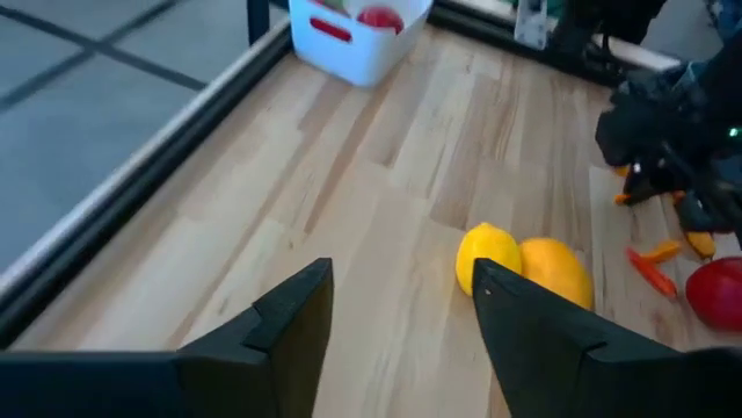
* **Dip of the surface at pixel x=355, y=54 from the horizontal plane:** 87°
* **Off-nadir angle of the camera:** 38°
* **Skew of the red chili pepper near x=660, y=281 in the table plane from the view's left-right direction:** 60°
